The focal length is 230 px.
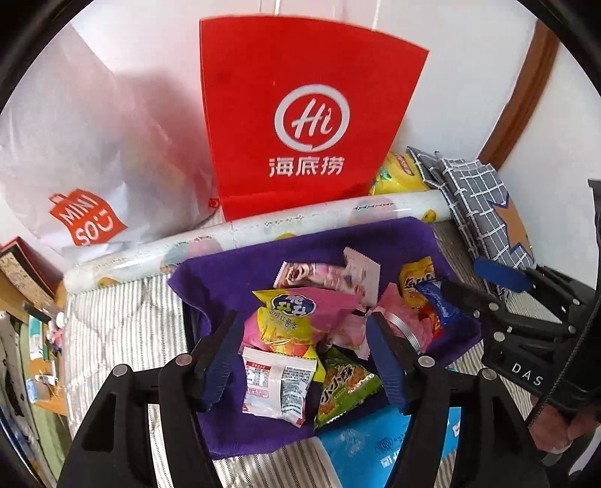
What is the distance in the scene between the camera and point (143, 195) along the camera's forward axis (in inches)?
7.72

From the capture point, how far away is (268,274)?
27.6 cm

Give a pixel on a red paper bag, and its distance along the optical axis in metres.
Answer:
(312, 112), 0.212 metres

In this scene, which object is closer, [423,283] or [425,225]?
[423,283]

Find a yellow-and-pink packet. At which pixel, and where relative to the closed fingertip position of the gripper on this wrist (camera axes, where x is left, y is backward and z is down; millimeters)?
(296, 311), offset (7, -65, 13)

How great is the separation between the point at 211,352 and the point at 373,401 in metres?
0.176

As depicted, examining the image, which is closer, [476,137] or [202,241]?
[202,241]

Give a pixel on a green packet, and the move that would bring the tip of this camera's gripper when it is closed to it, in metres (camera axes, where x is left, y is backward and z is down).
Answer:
(346, 383), offset (-0.035, -0.041, 0.072)

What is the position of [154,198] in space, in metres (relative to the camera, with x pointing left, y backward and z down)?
(0.168, -0.213, -0.064)

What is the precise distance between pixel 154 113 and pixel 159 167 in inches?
4.24

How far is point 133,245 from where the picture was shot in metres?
0.230

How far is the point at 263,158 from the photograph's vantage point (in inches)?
9.81

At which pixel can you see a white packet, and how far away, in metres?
(278, 387), 0.176 metres

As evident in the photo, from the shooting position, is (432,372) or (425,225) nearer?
(432,372)

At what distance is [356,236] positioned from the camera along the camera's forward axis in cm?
30.4

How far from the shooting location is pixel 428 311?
224mm

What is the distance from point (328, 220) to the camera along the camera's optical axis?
28.8 centimetres

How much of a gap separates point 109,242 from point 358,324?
0.993ft

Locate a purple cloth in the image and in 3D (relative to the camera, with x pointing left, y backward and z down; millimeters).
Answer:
(232, 270), at (85, -262, 17)

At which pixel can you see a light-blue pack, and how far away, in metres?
(368, 443), 0.138 metres

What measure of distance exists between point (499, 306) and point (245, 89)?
0.868 ft

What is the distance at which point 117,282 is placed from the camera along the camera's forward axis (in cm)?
22.6

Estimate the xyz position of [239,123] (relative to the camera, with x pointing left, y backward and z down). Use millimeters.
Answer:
(67, -202, -135)
